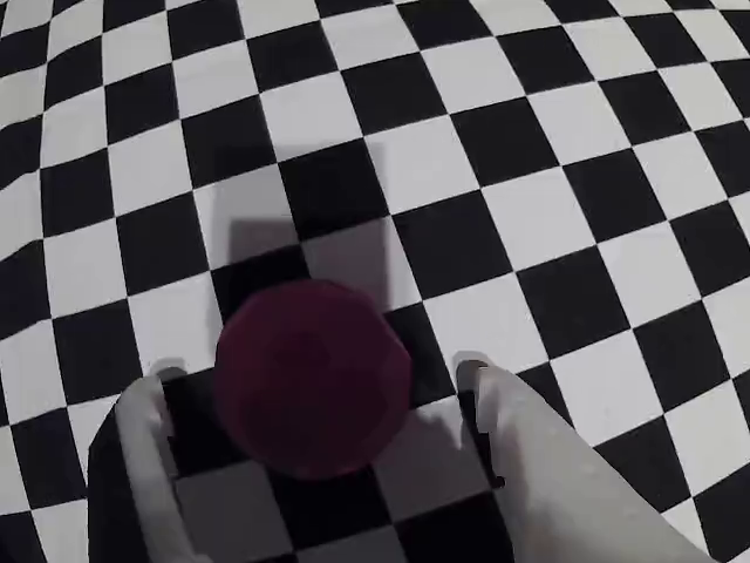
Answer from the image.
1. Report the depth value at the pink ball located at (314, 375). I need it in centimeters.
about 9.4cm
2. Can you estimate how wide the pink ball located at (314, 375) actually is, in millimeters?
about 32mm
